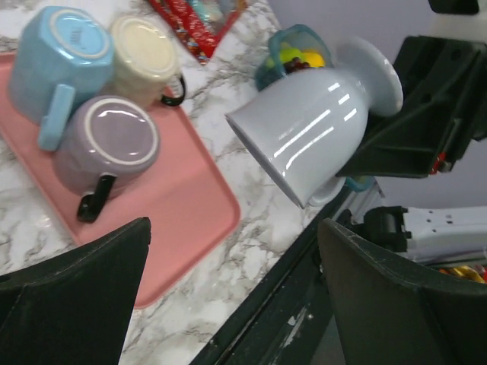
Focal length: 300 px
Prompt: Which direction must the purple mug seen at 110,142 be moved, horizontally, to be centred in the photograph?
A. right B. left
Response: A

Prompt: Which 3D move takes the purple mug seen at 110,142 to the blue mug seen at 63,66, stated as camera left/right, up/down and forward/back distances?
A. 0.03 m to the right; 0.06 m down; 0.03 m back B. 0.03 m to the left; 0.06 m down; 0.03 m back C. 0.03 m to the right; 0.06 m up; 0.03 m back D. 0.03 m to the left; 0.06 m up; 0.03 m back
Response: D

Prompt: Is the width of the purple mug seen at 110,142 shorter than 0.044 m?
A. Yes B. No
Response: B

